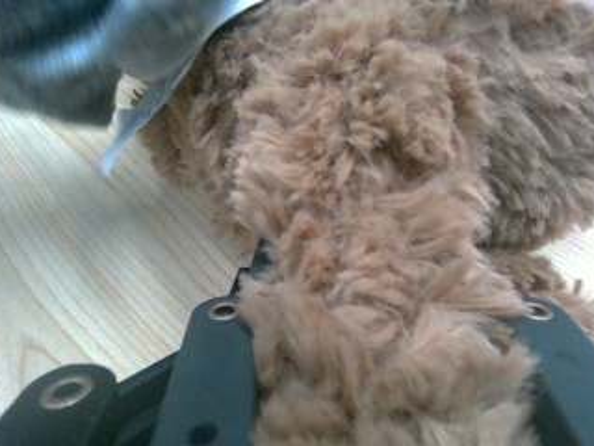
Question: From where this photo was taken, how far away is the toy located at (374, 307) in cm? A rough figure will do. Format: JSON
Answer: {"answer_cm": 7}

Question: From where this photo was taken, how far away is the spot at (218, 327) in cm? A rough figure will do. Format: JSON
Answer: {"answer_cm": 7}

Question: From where this photo was taken, how far away is the spot at (327, 119) in cm? A rough figure will do. Format: JSON
Answer: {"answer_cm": 8}

Question: From where this photo was taken, how far away is the spot at (134, 389) in cm? A rough figure will do. Format: JSON
Answer: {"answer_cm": 7}

Question: From where this photo was taken, how far away is the spot at (464, 406) in cm? A rough figure will do. Format: JSON
Answer: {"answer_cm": 6}

Question: From where this photo was taken, how far away is the spot at (591, 270) in cm? A rough figure will do. Format: JSON
Answer: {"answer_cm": 14}

Question: Estimate how far from the lens the spot at (38, 339) is. (in cm) A rough figure will do. Format: JSON
Answer: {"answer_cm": 14}

